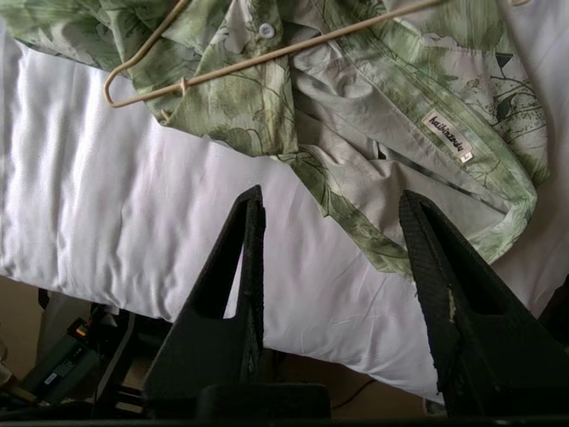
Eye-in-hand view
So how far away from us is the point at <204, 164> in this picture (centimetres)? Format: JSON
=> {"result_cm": 39.0}
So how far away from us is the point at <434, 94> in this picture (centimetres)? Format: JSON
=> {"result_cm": 32.4}
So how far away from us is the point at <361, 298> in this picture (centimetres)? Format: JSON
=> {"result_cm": 43.5}
